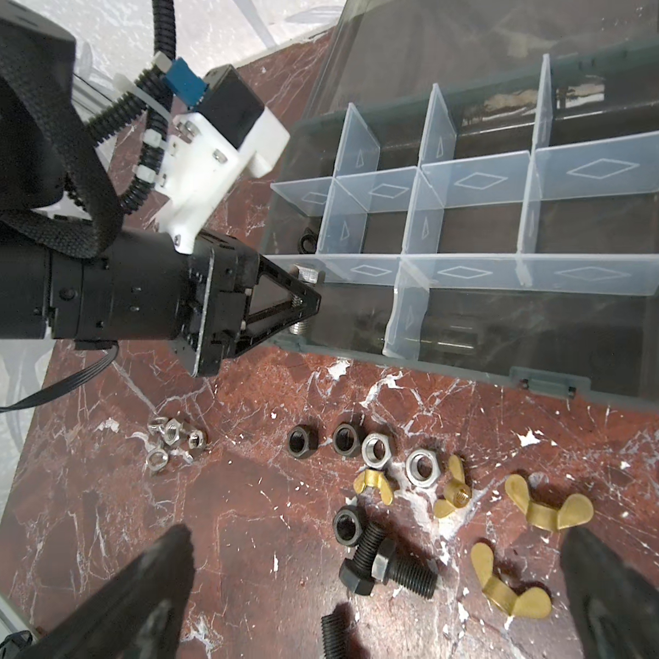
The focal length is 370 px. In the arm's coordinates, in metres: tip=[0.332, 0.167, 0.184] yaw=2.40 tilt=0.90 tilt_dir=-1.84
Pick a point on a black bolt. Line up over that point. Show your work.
Black bolt: pixel (333, 625)
Where the gripper would land: (501, 491)
Error right in the image ≈ -0.121 m
Error up in the image ≈ -0.085 m
Image right, in the arm's axes = (cos(yaw), sin(yaw)) = (cos(2.40), sin(2.40)) = (-0.737, 0.675)
Image up, in the arm's axes = (-sin(yaw), cos(yaw)) = (-0.675, -0.737)
Move = error right · image right + error up · image up = -0.121 · (-0.737, 0.675) + (-0.085) · (-0.675, -0.737) = (0.147, -0.019) m
New position = tip + move = (0.332, 0.167) + (0.147, -0.019) = (0.479, 0.148) m
Length of the move = √(0.147² + (-0.019)²) = 0.148 m
Lined up before moving (within 0.02 m)? 0.148 ≥ 0.02, so no
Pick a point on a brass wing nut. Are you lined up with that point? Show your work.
Brass wing nut: pixel (548, 518)
Where the gripper would land: (501, 491)
Error right in the image ≈ 0.027 m
Error up in the image ≈ -0.012 m
Image right, in the arm's axes = (cos(yaw), sin(yaw)) = (cos(2.40), sin(2.40)) = (-0.737, 0.675)
Image up, in the arm's axes = (-sin(yaw), cos(yaw)) = (-0.675, -0.737)
Move = error right · image right + error up · image up = 0.027 · (-0.737, 0.675) + (-0.012) · (-0.675, -0.737) = (-0.012, 0.027) m
New position = tip + move = (0.332, 0.167) + (-0.012, 0.027) = (0.320, 0.194) m
Length of the move = √((-0.012)² + 0.027²) = 0.030 m
Lined up (within 0.02 m)? 0.030 ≥ 0.02, so no
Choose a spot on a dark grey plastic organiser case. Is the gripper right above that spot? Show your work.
Dark grey plastic organiser case: pixel (486, 179)
Where the gripper would land: (501, 491)
Error right in the image ≈ 0.017 m (as if seen from straight overhead; perspective puts the point's pixel left of the landing spot)
Error up in the image ≈ 0.188 m
Image right, in the arm's axes = (cos(yaw), sin(yaw)) = (cos(2.40), sin(2.40)) = (-0.737, 0.675)
Image up, in the arm's axes = (-sin(yaw), cos(yaw)) = (-0.675, -0.737)
Move = error right · image right + error up · image up = 0.017 · (-0.737, 0.675) + 0.188 · (-0.675, -0.737) = (-0.139, -0.127) m
New position = tip + move = (0.332, 0.167) + (-0.139, -0.127) = (0.193, 0.040) m
Length of the move = √((-0.139)² + (-0.127)²) = 0.188 m
Lined up (within 0.02 m)? 0.188 ≥ 0.02, so no
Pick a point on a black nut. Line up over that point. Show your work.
Black nut: pixel (351, 520)
Where the gripper would land: (501, 491)
Error right in the image ≈ -0.112 m
Error up in the image ≈ -0.023 m
Image right, in the arm's axes = (cos(yaw), sin(yaw)) = (cos(2.40), sin(2.40)) = (-0.737, 0.675)
Image up, in the arm's axes = (-sin(yaw), cos(yaw)) = (-0.675, -0.737)
Move = error right · image right + error up · image up = -0.112 · (-0.737, 0.675) + (-0.023) · (-0.675, -0.737) = (0.098, -0.059) m
New position = tip + move = (0.332, 0.167) + (0.098, -0.059) = (0.430, 0.108) m
Length of the move = √(0.098² + (-0.059)²) = 0.114 m
Lined up before moving (within 0.02 m)? 0.114 ≥ 0.02, so no
